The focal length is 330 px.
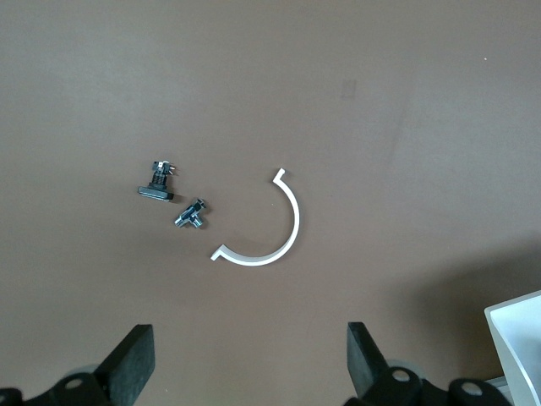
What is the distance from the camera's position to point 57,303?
60.5cm

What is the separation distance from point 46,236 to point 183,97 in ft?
1.161

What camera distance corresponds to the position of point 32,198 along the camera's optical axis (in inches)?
22.71

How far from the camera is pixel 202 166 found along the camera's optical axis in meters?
0.553

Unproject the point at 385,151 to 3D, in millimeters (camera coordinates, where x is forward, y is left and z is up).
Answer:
(533, -184, 89)

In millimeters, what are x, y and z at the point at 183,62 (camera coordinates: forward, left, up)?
(529, 146, 234)

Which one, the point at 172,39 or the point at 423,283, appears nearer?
the point at 172,39

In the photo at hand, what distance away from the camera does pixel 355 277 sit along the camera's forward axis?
56.8 cm

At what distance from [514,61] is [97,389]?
0.649 metres

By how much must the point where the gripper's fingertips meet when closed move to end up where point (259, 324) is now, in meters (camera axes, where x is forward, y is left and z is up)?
(0.427, 0.014, -0.150)

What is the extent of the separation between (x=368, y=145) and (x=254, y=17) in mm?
272

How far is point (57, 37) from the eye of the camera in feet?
1.748

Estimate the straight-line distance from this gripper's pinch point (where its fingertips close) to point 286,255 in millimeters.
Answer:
406

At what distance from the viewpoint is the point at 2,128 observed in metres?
0.561

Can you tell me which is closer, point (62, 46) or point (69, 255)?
point (62, 46)

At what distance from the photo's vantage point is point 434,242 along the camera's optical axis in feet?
1.810

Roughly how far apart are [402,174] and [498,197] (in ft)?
0.531

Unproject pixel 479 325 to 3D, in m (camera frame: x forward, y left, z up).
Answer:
(0.569, -0.362, -0.208)

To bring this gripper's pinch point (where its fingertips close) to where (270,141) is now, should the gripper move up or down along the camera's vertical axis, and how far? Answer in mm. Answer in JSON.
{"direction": "up", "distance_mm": 169}

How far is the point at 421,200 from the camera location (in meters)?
0.542

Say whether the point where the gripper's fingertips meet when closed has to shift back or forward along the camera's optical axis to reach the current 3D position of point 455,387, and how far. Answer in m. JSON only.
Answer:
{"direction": "back", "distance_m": 0.067}

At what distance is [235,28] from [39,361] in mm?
708

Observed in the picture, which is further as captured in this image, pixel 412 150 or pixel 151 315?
pixel 151 315

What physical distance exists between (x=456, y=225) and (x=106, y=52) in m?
0.646

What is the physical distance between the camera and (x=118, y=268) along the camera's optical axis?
589 millimetres
